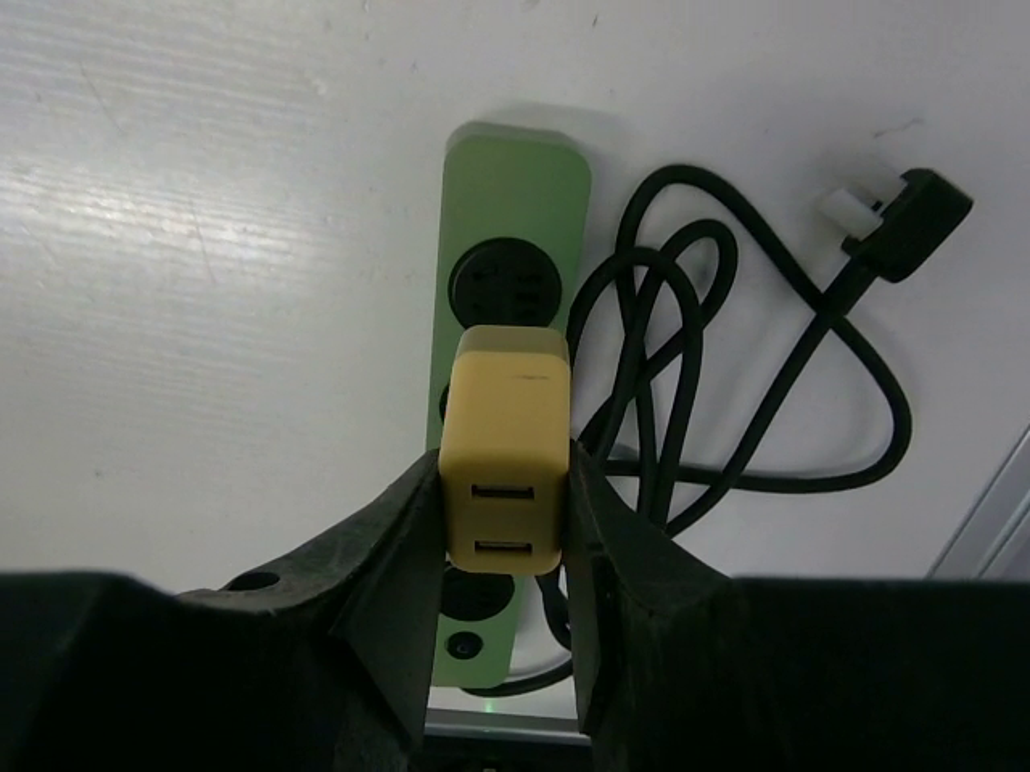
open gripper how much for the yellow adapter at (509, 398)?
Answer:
2.5 cm.
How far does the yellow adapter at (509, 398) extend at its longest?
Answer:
5.6 cm.
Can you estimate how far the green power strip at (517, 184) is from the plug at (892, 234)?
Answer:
12.4 cm.
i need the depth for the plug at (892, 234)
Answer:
20.6 cm.
